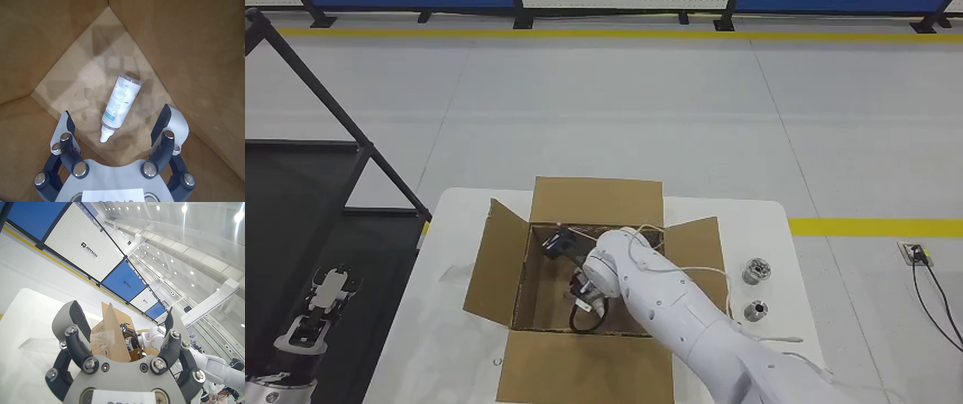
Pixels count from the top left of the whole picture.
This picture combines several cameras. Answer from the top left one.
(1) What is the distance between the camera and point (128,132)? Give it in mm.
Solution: Approximately 214 millimeters.
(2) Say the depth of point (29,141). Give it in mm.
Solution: Approximately 139 millimeters.
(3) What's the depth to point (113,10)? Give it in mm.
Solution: Approximately 129 millimeters.
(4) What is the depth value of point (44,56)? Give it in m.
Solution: Approximately 0.12 meters.
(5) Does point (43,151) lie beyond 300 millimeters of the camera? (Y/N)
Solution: N.
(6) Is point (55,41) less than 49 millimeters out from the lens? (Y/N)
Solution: N.
